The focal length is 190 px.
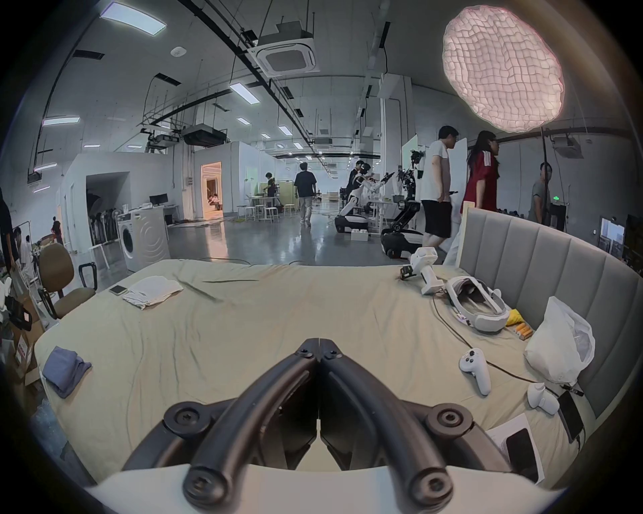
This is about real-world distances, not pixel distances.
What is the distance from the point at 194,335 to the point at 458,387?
0.680 meters

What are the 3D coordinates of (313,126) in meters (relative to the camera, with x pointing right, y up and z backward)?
(-0.323, 5.065, -6.268)

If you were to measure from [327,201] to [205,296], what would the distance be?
20.172ft

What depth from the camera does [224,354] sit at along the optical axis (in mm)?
389

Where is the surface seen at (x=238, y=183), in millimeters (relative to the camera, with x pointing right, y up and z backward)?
(-2952, 2627, -6031)

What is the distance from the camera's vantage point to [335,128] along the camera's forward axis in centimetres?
622.3

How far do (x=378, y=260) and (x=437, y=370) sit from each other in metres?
2.153

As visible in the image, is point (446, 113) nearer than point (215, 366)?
No

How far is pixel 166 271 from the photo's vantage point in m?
0.843

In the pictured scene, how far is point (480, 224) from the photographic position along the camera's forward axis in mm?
708

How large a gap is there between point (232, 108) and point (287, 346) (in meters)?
7.714

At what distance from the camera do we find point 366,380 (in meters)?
0.064

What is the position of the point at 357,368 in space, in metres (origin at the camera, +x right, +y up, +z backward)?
(0.016, -0.049, -0.073)

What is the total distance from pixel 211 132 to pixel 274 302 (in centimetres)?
687.9

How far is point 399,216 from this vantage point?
97.83 inches

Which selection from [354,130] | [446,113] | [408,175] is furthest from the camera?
[354,130]

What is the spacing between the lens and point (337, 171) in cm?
634.7

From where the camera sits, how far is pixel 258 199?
6.091m

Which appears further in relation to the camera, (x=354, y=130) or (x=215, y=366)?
(x=354, y=130)

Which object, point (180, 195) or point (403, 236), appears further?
point (180, 195)

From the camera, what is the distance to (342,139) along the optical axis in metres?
6.359

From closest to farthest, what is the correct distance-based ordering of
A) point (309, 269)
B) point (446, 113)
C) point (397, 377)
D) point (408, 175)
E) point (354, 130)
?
point (397, 377), point (309, 269), point (408, 175), point (446, 113), point (354, 130)

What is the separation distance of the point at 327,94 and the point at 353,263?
20.196ft
